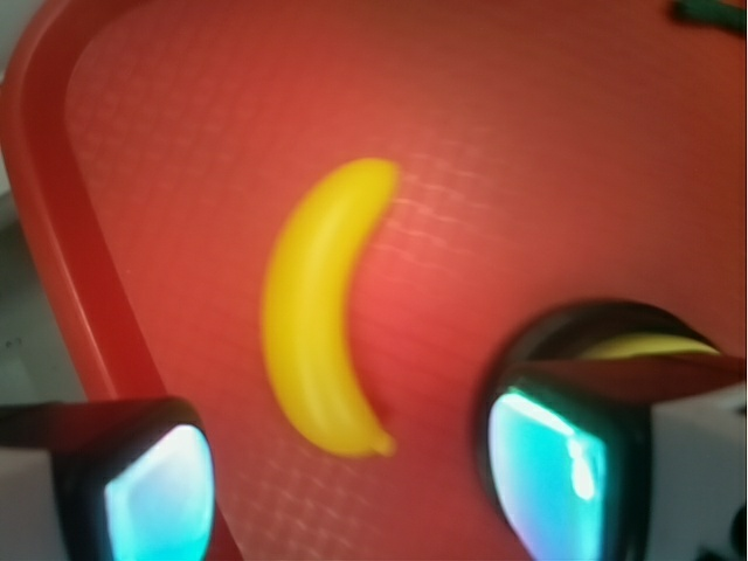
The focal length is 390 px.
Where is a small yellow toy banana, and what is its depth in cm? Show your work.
Pixel: (323, 239)
Opposite edges: (327, 450), (331, 173)
Size in pixels = √((331 - 327)² + (450 - 173)²) = 277 px
Real size ≈ 8.1 cm
Depth = focal length · real size / size in pixels = 390 · 8.1 / 277 = 11.4 cm
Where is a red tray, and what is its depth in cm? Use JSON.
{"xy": [565, 137], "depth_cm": 12.6}
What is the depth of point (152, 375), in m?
0.13
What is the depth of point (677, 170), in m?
0.12
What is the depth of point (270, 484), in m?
0.13
